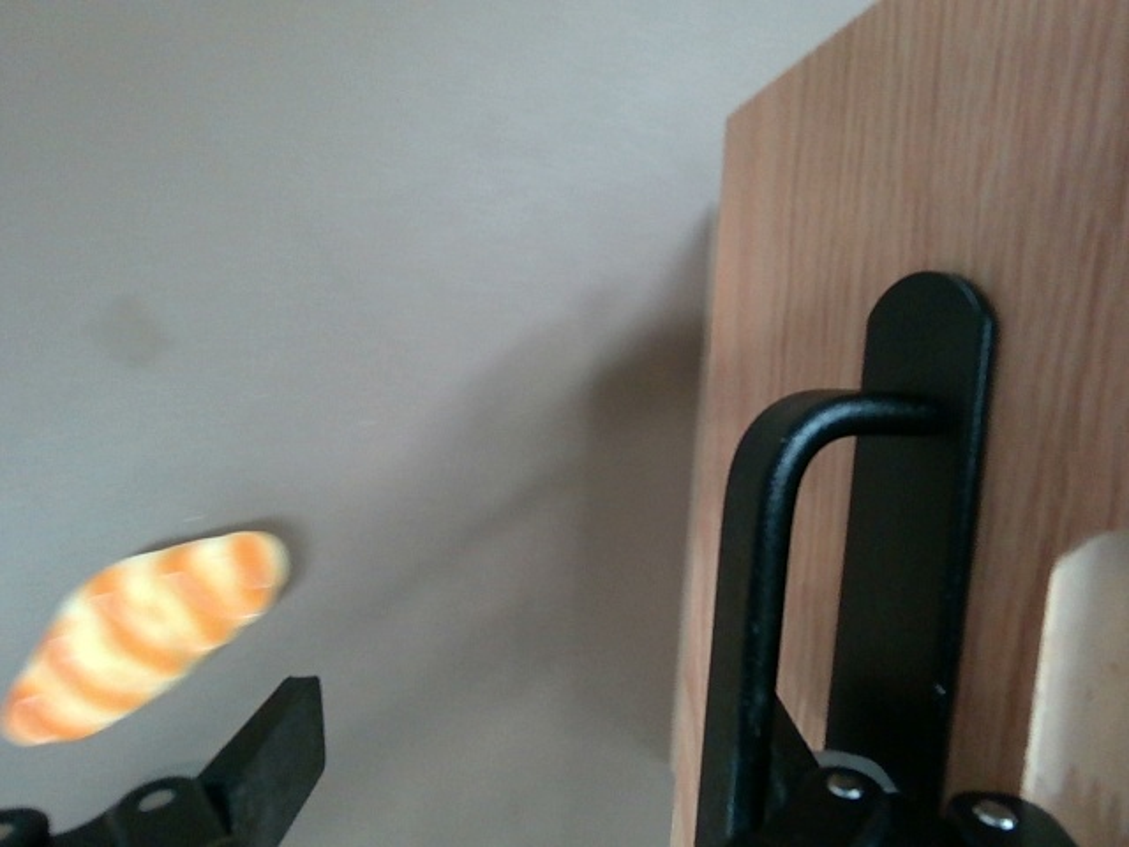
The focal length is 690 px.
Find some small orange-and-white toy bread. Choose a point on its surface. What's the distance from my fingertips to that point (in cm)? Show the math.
Where the fingertips would meet: at (518, 652), depth ≈ 16.3 cm
Small orange-and-white toy bread: at (127, 636), depth ≈ 29.9 cm
Forward = object depth − fingertip depth = 29.9 − 16.3 = 13.6 cm
Right of the fingertips ≈ -18.2 cm
Down from the fingertips ≈ 3.7 cm
Straight-line distance = √(forward² + right² + down²) = √(13.6² + (-18.2)² + 3.7²) = 23.0 cm
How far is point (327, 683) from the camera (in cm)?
35.1
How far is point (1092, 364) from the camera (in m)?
0.101
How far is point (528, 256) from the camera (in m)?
0.345
